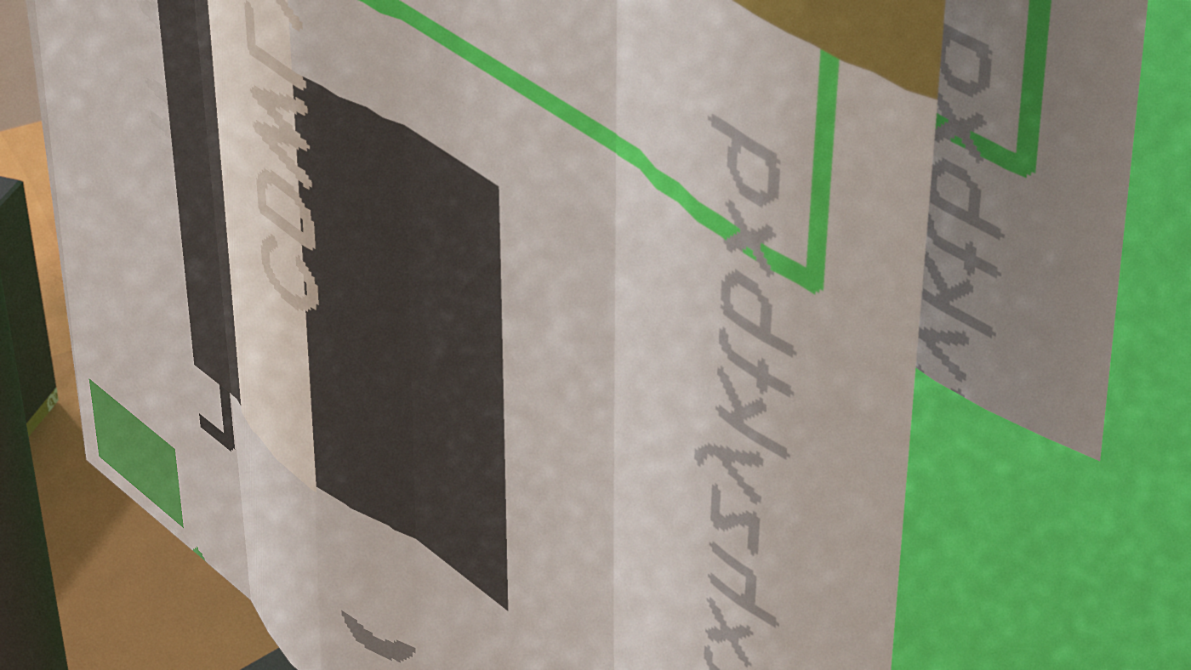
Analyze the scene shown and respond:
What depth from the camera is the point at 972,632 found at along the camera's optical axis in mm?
616

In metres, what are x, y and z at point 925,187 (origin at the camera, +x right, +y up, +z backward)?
(0.033, 0.015, -0.290)

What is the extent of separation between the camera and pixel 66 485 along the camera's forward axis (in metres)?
0.770

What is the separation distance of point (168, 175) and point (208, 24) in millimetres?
35

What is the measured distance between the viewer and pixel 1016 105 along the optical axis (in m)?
0.321

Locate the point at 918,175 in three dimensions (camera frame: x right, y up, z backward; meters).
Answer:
(0.033, 0.016, -0.290)

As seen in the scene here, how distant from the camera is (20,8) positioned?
2.168 m

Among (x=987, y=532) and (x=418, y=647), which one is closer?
(x=418, y=647)

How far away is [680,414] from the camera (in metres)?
0.338

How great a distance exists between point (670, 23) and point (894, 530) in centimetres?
6.1

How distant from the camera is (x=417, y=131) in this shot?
14.28 inches

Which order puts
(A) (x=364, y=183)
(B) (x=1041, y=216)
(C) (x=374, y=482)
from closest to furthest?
(B) (x=1041, y=216) < (A) (x=364, y=183) < (C) (x=374, y=482)

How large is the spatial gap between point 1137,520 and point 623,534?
0.215 meters

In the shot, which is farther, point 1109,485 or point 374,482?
point 1109,485

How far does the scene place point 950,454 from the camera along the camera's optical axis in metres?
0.597

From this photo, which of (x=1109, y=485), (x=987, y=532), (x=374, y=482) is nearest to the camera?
(x=374, y=482)

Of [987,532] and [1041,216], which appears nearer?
[1041,216]

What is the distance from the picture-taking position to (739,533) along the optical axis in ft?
1.103

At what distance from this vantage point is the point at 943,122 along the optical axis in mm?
331

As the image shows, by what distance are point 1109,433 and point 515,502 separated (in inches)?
7.91

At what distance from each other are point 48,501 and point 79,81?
0.351 m

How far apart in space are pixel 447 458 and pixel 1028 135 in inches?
4.12

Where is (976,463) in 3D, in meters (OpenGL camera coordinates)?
(0.078, -0.026, -0.591)
